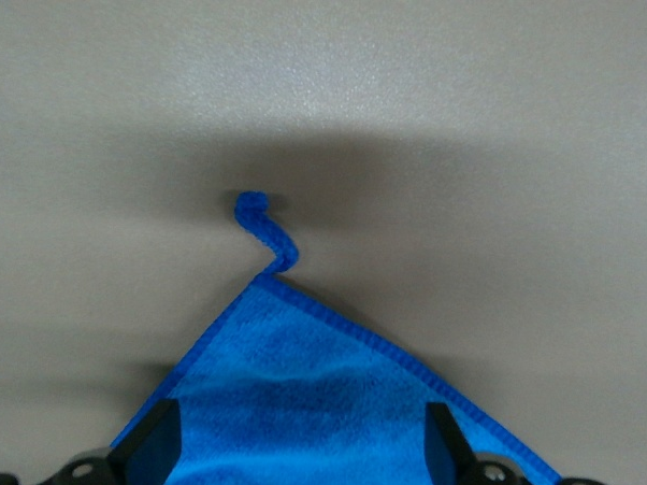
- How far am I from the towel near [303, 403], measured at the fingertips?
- About 0.3 cm
